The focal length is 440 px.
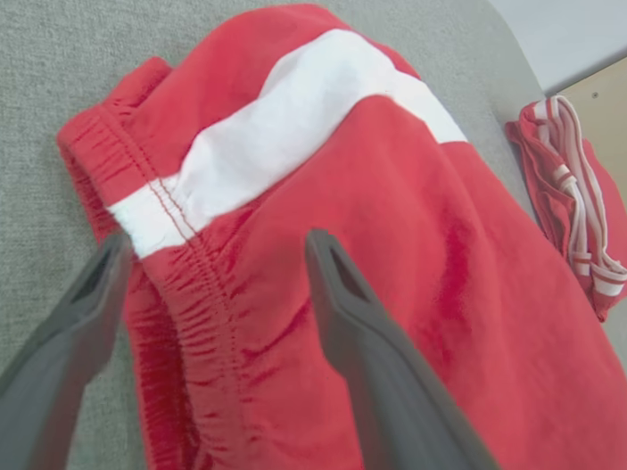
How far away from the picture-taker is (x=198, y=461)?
125mm

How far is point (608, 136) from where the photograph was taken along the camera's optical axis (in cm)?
127.5

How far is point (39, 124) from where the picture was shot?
127 mm

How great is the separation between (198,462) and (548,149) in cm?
35.2

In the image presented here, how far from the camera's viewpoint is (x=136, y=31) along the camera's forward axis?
167 mm

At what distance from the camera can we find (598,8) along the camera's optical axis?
0.938 meters

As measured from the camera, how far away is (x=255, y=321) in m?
0.117

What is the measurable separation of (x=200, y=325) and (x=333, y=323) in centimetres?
4.9

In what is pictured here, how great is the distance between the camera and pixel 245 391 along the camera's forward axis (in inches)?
4.54

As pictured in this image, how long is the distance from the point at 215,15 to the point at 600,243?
313 millimetres

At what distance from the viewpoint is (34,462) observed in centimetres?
5.5

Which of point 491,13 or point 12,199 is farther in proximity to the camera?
point 491,13

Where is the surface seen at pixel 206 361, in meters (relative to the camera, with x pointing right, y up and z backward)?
(-0.030, -0.036, -0.119)

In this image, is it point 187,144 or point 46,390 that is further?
point 187,144

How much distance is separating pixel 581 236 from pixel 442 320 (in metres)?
0.263

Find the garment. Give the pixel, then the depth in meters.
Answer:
(358, 187), 0.128 meters

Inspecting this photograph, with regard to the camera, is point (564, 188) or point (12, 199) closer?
point (12, 199)

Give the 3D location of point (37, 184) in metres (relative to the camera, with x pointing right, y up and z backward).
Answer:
(-0.086, 0.016, -0.121)
